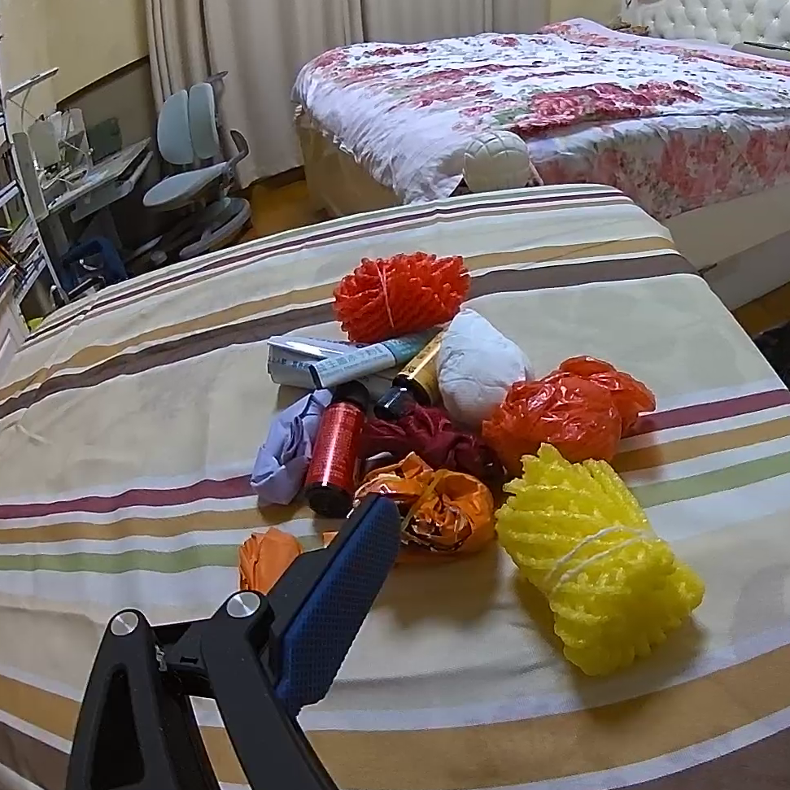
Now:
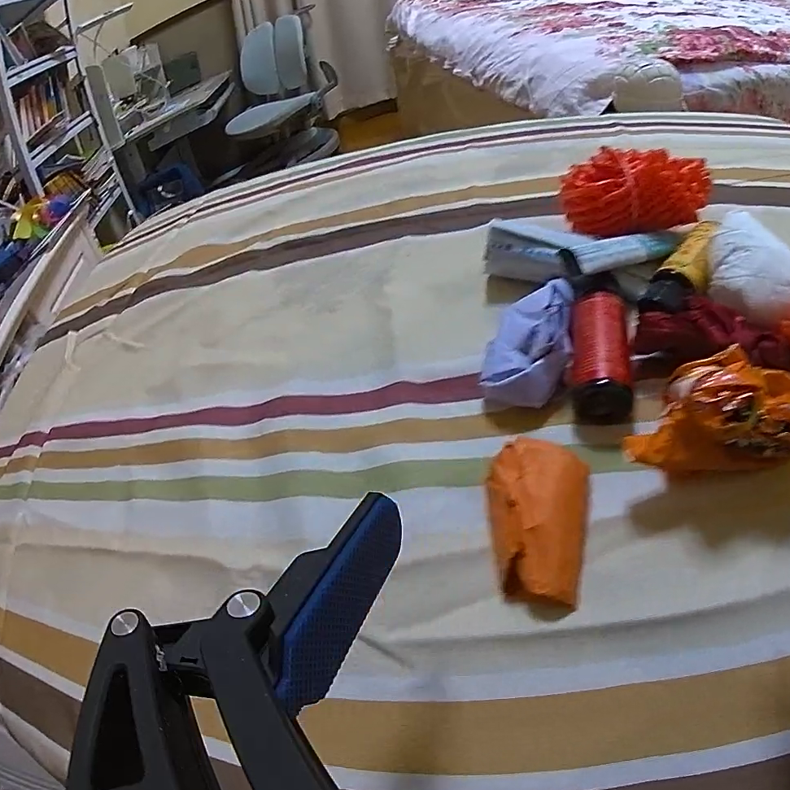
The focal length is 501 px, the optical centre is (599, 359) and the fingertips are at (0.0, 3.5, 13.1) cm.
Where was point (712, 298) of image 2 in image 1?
[440, 400]
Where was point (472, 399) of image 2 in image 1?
[251, 495]
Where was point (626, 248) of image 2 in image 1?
[372, 356]
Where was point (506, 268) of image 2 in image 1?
[286, 378]
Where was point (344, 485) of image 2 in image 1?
[164, 562]
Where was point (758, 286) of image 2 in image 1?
[467, 389]
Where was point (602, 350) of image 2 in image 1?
[327, 456]
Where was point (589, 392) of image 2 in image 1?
[313, 493]
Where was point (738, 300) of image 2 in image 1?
[452, 402]
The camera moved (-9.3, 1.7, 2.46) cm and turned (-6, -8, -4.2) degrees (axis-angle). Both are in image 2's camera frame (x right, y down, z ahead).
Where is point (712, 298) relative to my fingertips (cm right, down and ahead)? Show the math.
Same point in image 1: (440, 400)
Lens distortion: small
Corrected for the turn = (440, 400) rotated by (6, 8, 4.2) degrees = (514, 338)
Parallax in x = 514 - 712 = -198 px
Pixels from centre = 514 - 599 = -85 px
Depth = (focal length · move right - pixels from centre · move ahead) / parallax = (501 · (-9.3) - (-85) · 2.46) / (-198) = (-4659.3 - (-209.1)) / (-198) = -4450.2 / (-198) = 22.5 cm
Right of the camera = (x - centre x) · depth / focal length = (712 - 599) · 22.5 / 501 = 5.1 cm
Down from the camera = (y - centre y) · depth / focal length = (298 - 359) · 22.5 / 501 = -2.7 cm
From the fingertips = (right, down, depth) - fingertips = (5.1, -2.7, 22.5) - (0.0, 3.5, 13.1) = (5.1, -6.2, 9.4) cm
If I closed now, would that point be between the fingertips? no
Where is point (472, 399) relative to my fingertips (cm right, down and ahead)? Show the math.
Same point in image 1: (251, 495)
Lens distortion: too large to triangulate
Estimated depth ≈ 19.4 cm
Right of the camera ≈ -5.1 cm
Down from the camera ≈ 1.6 cm
From the fingertips = (right, down, depth) - fingertips = (-5.1, 1.6, 19.4) - (0.0, 3.5, 13.1) = (-5.1, -1.9, 6.3) cm
If I closed now, would that point be between the fingertips? no
